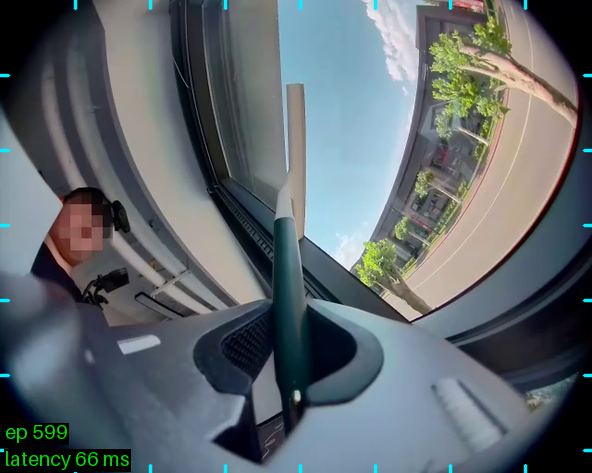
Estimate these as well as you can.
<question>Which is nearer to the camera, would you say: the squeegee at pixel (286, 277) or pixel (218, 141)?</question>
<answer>squeegee at pixel (286, 277)</answer>
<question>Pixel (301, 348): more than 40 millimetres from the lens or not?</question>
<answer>yes</answer>
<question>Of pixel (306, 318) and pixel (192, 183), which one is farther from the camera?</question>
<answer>pixel (192, 183)</answer>
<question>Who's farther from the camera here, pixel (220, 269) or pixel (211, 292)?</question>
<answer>pixel (211, 292)</answer>
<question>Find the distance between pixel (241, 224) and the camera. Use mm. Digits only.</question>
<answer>373</answer>
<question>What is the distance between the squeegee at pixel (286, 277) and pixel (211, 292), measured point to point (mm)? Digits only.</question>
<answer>1629</answer>
